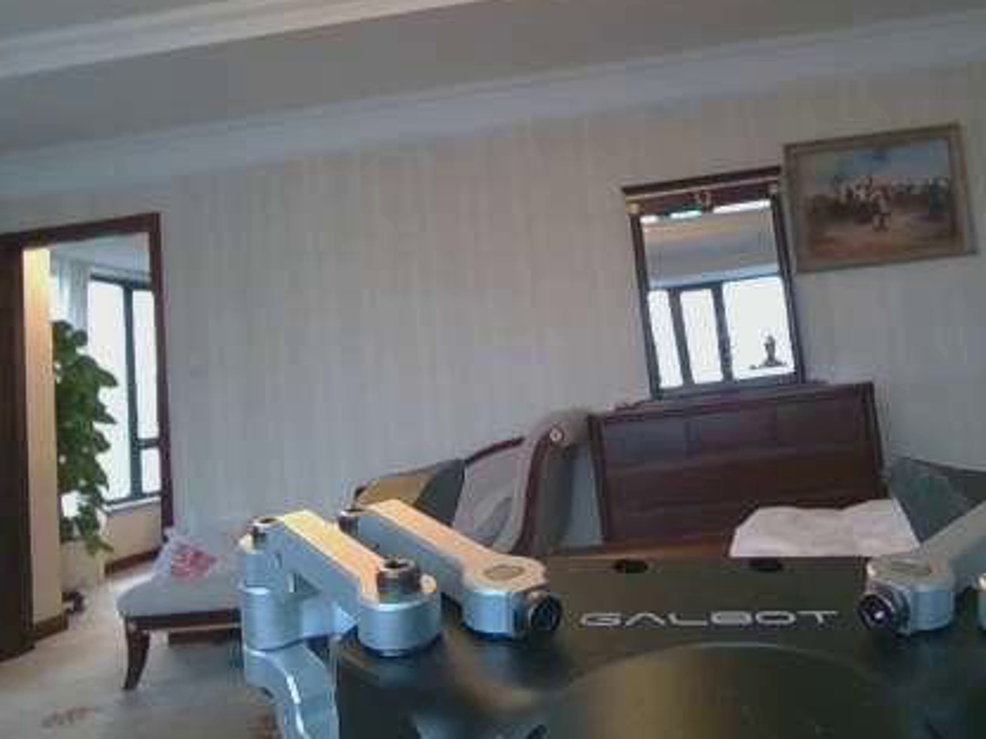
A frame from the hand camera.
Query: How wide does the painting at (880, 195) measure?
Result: 81.4 centimetres
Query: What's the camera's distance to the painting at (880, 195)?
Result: 429.6 centimetres
